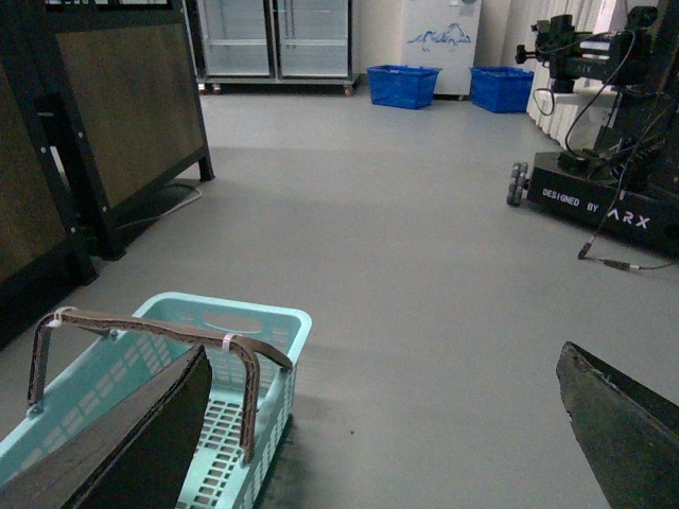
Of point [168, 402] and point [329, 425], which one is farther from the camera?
point [329, 425]
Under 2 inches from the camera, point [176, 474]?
no
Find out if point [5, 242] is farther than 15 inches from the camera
yes
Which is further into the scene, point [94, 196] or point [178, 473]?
point [94, 196]
